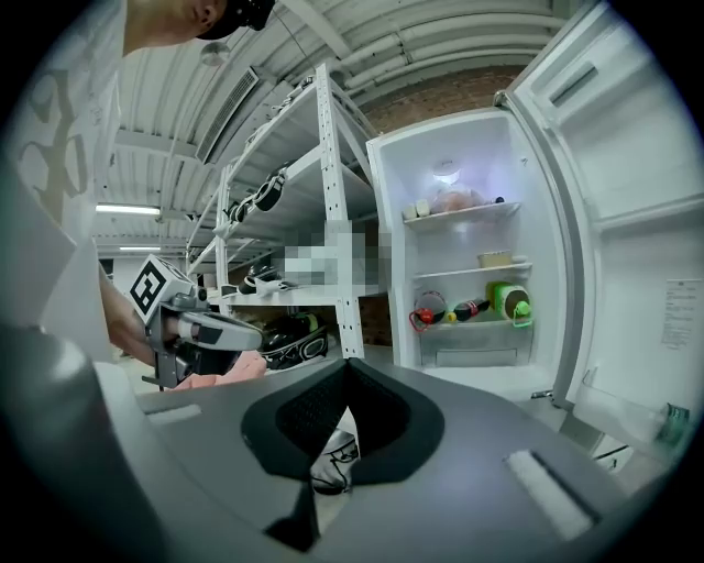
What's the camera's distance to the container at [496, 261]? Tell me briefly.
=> Somewhere near 0.422 m.
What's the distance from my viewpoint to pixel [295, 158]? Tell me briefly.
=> Looks like 0.886 m.
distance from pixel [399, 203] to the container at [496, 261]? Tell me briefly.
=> Estimated: 0.376 m.
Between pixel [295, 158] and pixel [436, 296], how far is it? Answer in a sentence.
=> I'd say 1.113 m.
